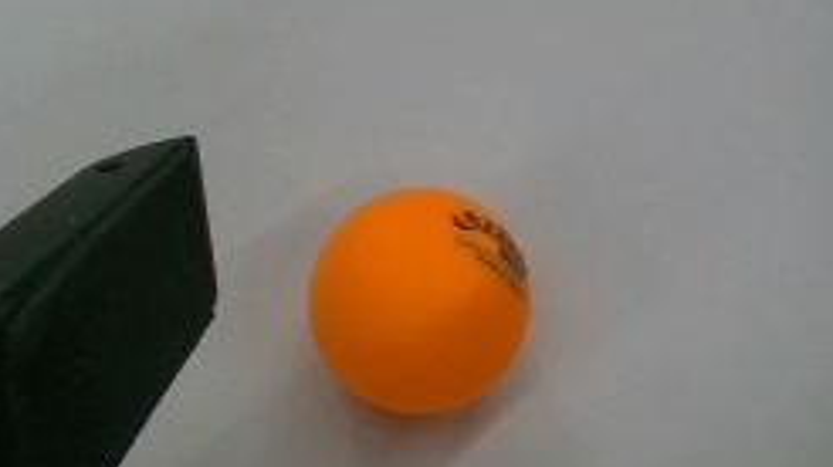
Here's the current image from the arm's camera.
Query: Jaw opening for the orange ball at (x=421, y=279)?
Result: roughly 3.7 centimetres
